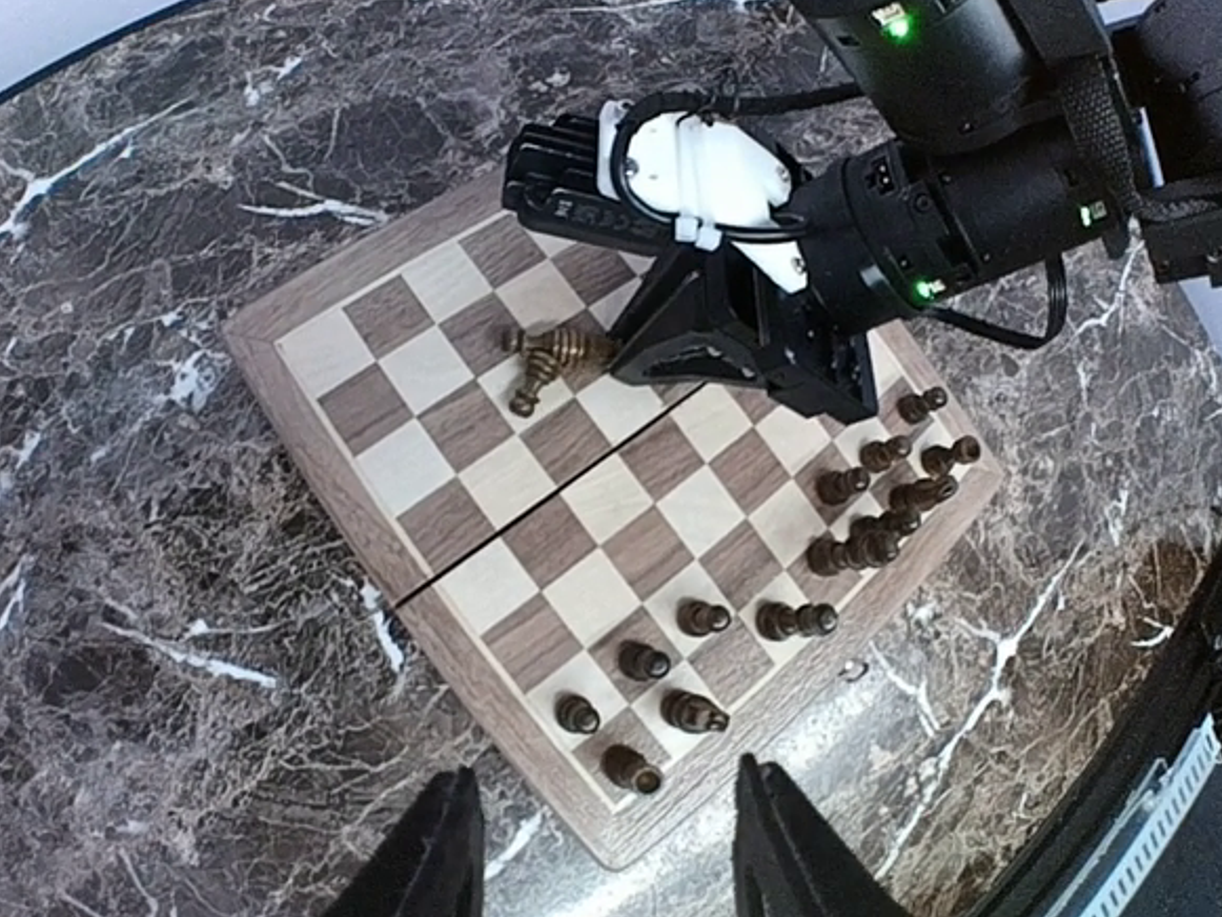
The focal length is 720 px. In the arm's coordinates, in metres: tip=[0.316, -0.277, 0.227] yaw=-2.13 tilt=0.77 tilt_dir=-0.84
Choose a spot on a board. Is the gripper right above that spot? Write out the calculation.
Board: at (547, 539)
Going straight down, the gripper lands at: (485, 702)
Error right in the picture ≈ 0.025 m
Error up in the picture ≈ 0.065 m
Picture right, in the arm's axes = (cos(yaw), sin(yaw)) = (cos(-2.13), sin(-2.13)) = (-0.531, -0.848)
Picture up, in the arm's axes = (-sin(yaw), cos(yaw)) = (0.848, -0.531)
Move = error right · picture right + error up · picture up = 0.025 · (-0.531, -0.848) + 0.065 · (0.848, -0.531) = (0.042, -0.056) m
Goal = tip + move = (0.316, -0.277) + (0.042, -0.056) = (0.358, -0.333) m
Length of the move = √(0.042² + (-0.056)²) = 0.070 m
Lined up (within 0.02 m)? 0.070 ≥ 0.02, so no
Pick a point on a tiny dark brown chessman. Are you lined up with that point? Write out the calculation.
Tiny dark brown chessman: at (625, 766)
Going straight down, the gripper lands at: (485, 702)
Error right in the picture ≈ 0.053 m
Error up in the picture ≈ -0.026 m
Picture right, in the arm's axes = (cos(yaw), sin(yaw)) = (cos(-2.13), sin(-2.13)) = (-0.531, -0.848)
Picture up, in the arm's axes = (-sin(yaw), cos(yaw)) = (0.848, -0.531)
Move = error right · picture right + error up · picture up = 0.053 · (-0.531, -0.848) + (-0.026) · (0.848, -0.531) = (-0.050, -0.031) m
Goal = tip + move = (0.316, -0.277) + (-0.050, -0.031) = (0.266, -0.308) m
Length of the move = √((-0.050)² + (-0.031)²) = 0.059 m
Lined up (within 0.02 m)? 0.059 ≥ 0.02, so no
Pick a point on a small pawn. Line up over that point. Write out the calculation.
Small pawn: at (939, 461)
Going straight down, the gripper lands at: (485, 702)
Error right in the picture ≈ 0.221 m
Error up in the picture ≈ 0.102 m
Picture right, in the arm's axes = (cos(yaw), sin(yaw)) = (cos(-2.13), sin(-2.13)) = (-0.531, -0.848)
Picture up, in the arm's axes = (-sin(yaw), cos(yaw)) = (0.848, -0.531)
Move = error right · picture right + error up · picture up = 0.221 · (-0.531, -0.848) + 0.102 · (0.848, -0.531) = (-0.031, -0.242) m
Goal = tip + move = (0.316, -0.277) + (-0.031, -0.242) = (0.285, -0.519) m
Length of the move = √((-0.031)² + (-0.242)²) = 0.244 m
Lined up to begin with (within 0.02 m)? 0.244 ≥ 0.02, so no
